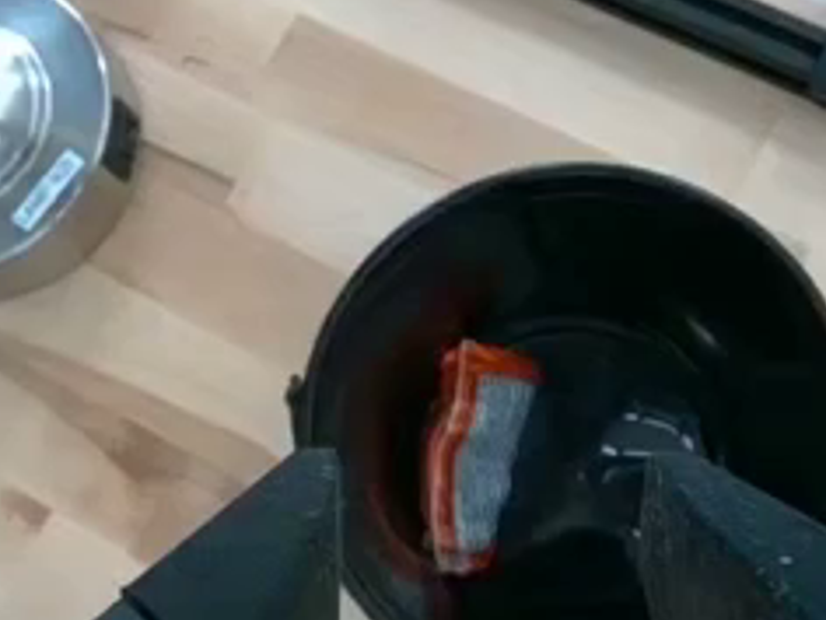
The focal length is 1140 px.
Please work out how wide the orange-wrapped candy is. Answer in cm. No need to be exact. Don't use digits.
Three centimetres.

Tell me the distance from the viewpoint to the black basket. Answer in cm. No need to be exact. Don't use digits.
Forty-one centimetres.

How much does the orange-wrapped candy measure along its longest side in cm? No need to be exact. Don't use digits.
Eight centimetres.

